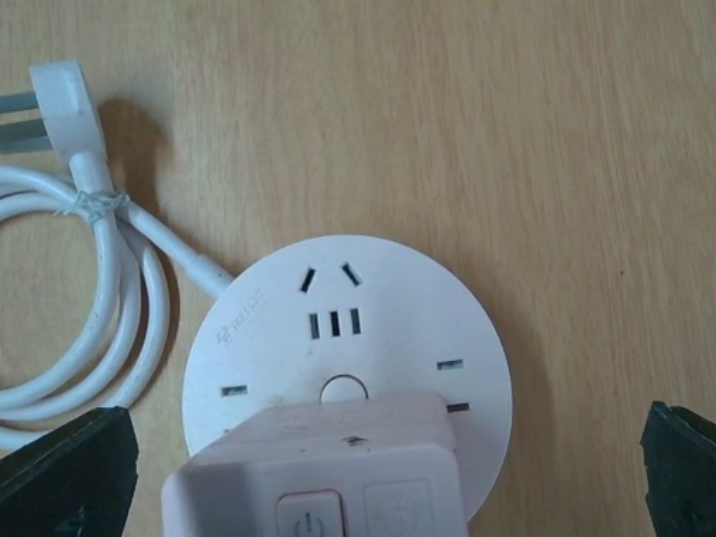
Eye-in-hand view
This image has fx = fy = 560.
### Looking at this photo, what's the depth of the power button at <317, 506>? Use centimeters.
10.6

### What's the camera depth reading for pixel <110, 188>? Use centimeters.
19.5

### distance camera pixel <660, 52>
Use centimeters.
19.4

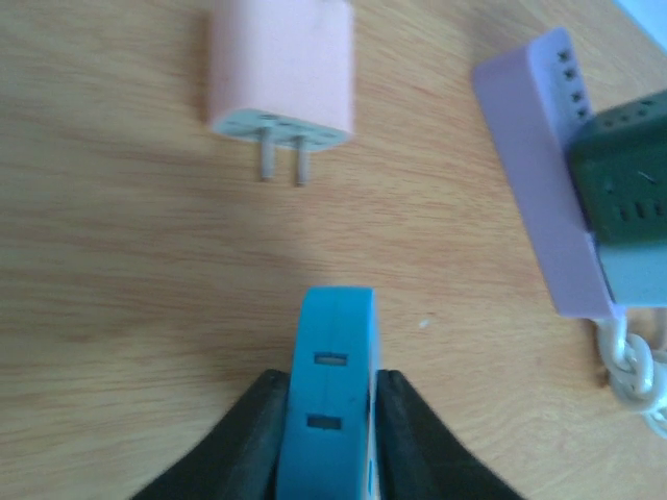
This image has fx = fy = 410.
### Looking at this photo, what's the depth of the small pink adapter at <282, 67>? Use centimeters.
11.3

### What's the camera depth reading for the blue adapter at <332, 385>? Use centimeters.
8.3

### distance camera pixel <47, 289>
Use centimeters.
10.0

